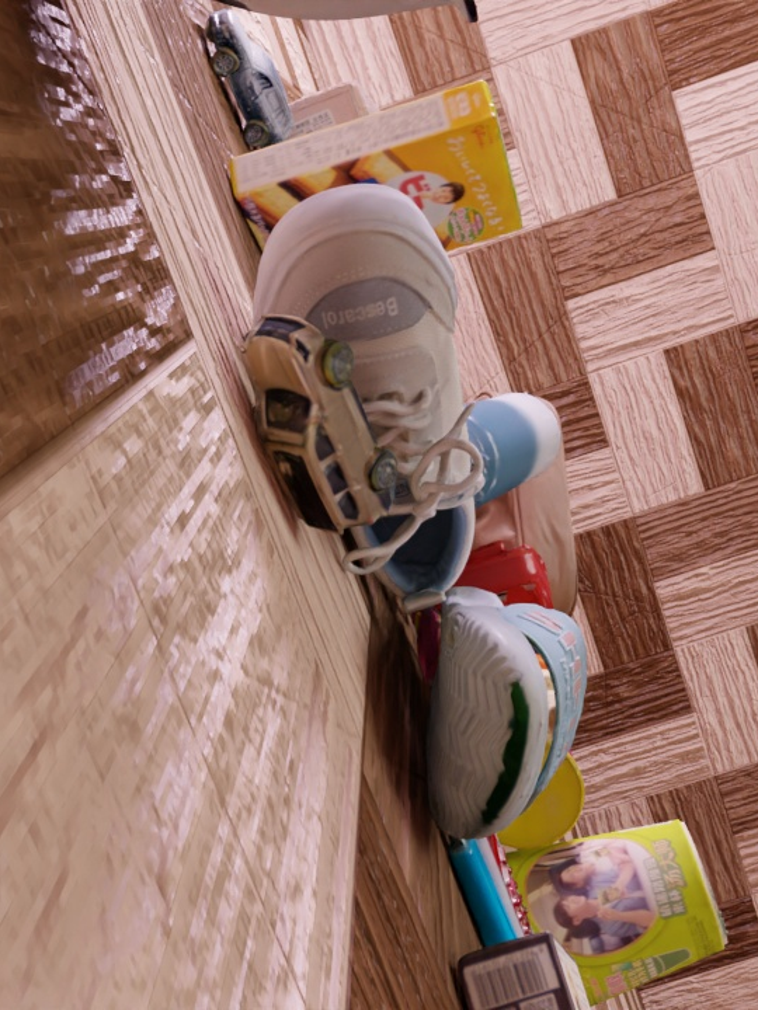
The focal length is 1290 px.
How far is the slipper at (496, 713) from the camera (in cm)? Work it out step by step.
Edge pixels: (489, 592), (458, 840)
Real span across the line of sight ≈ 12.5 cm
Span in the image = √((489 − 458)² + (840 − 592)²) = 250 px
Distance = focal length × real span / span in the image = 1290 × 12.5 / 250 = 64.5 cm
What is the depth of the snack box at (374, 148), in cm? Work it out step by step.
Edge pixels: (252, 225), (507, 153)
Real span across the line of sight ≈ 14.1 cm
Span in the image = √((507 − 252)² + (225 − 153)²) = 265 px
Distance = focal length × real span / span in the image = 1290 × 14.1 / 265 = 68.6 cm
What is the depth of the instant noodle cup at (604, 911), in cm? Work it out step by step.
Edge pixels: (530, 920), (698, 854)
Real span across the line of sight ≈ 11.1 cm
Span in the image = √((698 − 530)² + (920 − 854)²) = 180 px
Distance = focal length × real span / span in the image = 1290 × 11.1 / 180 = 79.5 cm
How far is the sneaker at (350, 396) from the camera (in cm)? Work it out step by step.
Edge pixels: (341, 185), (412, 609)
Real span across the line of sight ≈ 19.2 cm
Span in the image = √((412 − 341)² + (609 − 185)²) = 430 px
Distance = focal length × real span / span in the image = 1290 × 19.2 / 430 = 57.6 cm
